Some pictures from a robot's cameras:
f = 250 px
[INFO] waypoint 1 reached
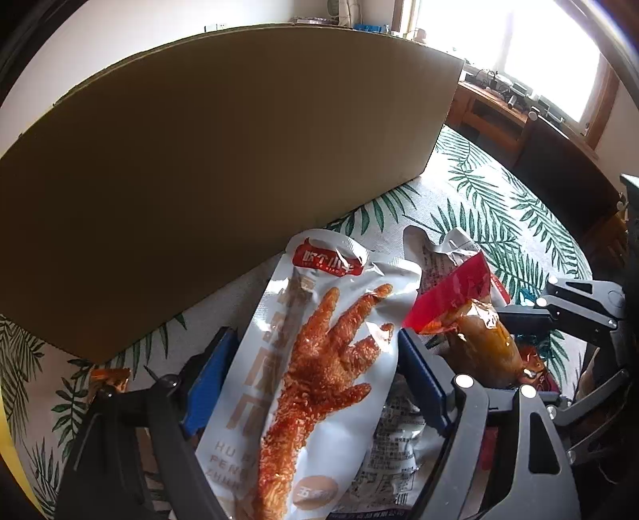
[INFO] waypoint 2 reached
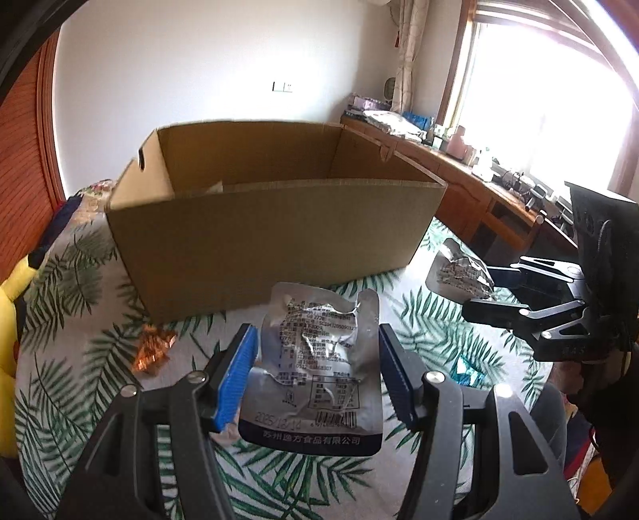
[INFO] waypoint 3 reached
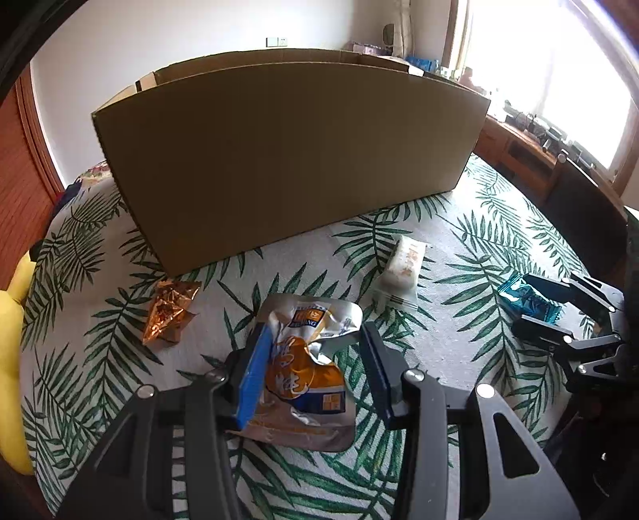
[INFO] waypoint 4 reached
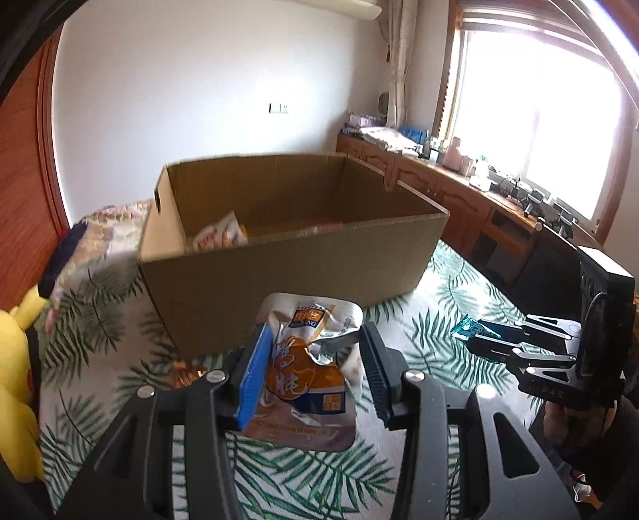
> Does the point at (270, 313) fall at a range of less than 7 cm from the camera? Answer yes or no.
no
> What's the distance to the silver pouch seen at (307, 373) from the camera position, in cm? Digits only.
10.3
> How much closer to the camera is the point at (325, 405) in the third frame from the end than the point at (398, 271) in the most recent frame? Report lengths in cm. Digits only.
17.3
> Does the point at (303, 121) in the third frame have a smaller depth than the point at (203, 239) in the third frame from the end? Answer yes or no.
yes
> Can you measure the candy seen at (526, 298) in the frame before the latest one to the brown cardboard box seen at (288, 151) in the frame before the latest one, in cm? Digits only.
21.1
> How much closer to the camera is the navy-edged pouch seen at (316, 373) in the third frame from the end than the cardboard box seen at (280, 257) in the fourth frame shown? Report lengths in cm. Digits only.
7.3
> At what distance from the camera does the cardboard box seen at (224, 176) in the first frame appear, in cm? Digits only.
8.0
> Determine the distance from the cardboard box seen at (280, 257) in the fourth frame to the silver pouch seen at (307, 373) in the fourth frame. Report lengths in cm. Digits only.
8.9
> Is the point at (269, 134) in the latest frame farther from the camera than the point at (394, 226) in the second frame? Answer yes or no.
yes
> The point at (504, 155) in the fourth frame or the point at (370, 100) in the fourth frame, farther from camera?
point at (370, 100) in the fourth frame
